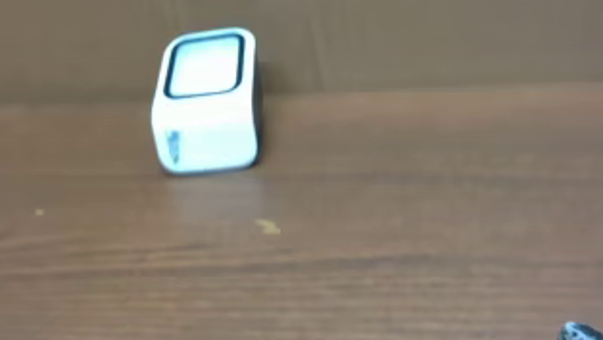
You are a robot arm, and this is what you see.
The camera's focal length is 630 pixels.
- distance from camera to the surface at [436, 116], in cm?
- about 58.2 centimetres
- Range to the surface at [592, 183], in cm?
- about 46.2 centimetres
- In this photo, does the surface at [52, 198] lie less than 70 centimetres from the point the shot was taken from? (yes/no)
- yes
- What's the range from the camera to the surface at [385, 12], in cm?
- about 61.1 centimetres
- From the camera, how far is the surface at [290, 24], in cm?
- about 64.0 centimetres
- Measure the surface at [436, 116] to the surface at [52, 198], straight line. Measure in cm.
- about 35.9 centimetres
